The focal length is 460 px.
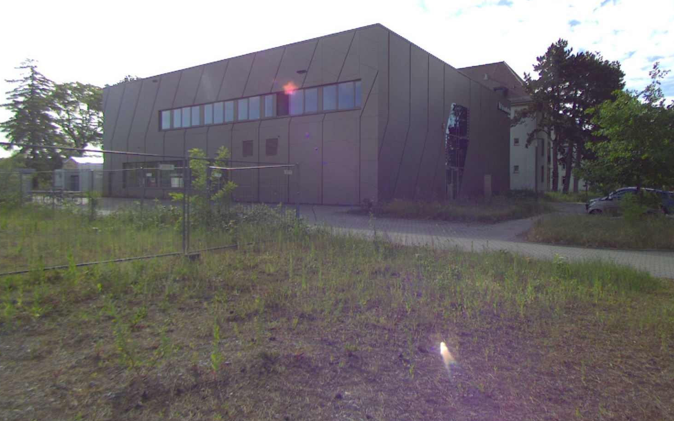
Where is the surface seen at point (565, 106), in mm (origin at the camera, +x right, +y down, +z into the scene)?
(25210, -11035, 49443)

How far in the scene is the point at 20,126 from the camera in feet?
240

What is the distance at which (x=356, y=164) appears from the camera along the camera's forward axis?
25995mm

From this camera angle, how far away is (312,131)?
27.8m

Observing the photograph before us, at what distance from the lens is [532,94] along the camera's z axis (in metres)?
53.3

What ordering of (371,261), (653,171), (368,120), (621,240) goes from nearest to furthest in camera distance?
(371,261), (621,240), (653,171), (368,120)

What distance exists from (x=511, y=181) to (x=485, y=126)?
9601 mm

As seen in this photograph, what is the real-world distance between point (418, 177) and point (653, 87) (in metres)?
14.6

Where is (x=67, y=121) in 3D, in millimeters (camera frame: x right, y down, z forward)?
(-46065, -14654, 77758)

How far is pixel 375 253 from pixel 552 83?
49.5 m

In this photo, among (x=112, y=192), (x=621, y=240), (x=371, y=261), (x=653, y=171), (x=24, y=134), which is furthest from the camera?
(x=24, y=134)

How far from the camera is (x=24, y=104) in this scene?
74.8 meters

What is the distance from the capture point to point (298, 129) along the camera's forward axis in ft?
93.5

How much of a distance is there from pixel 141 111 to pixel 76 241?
3107cm

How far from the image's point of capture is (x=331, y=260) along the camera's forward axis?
8006 millimetres

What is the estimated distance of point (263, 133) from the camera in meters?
30.2

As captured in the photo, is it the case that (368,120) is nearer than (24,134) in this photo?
Yes

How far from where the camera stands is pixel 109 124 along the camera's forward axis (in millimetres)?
41498

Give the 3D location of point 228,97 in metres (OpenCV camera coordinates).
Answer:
(-7.73, -7.71, 32.15)

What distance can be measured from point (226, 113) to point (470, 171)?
20315 mm

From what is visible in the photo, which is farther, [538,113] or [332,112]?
[538,113]

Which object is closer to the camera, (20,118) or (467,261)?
(467,261)

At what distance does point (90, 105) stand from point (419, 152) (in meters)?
66.9
